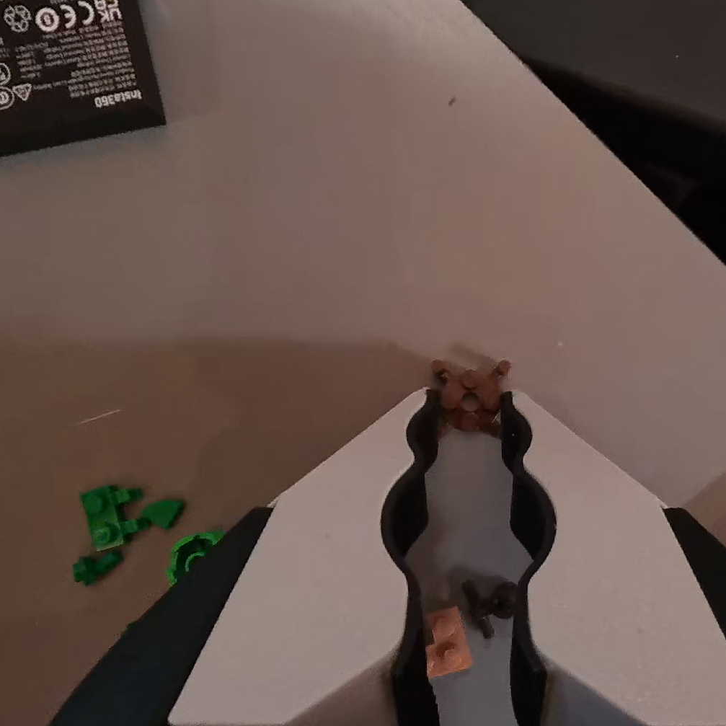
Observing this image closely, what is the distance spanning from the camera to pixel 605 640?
0.211 feet

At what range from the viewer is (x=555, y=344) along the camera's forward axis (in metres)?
0.151

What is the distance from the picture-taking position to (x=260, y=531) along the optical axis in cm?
9.3

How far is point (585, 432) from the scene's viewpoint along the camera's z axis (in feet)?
0.479

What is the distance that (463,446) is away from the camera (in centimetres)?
15.1

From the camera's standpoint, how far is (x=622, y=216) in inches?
6.02

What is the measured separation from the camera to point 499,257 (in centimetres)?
15.8

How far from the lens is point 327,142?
0.560 feet

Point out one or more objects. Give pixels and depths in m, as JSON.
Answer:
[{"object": "black battery", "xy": [30, 49], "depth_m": 0.175}, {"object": "grey table", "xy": [303, 244], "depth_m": 0.168}, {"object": "tan plate", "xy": [446, 644], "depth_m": 0.141}]

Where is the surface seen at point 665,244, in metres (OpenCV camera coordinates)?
(0.082, -0.031, 0.149)
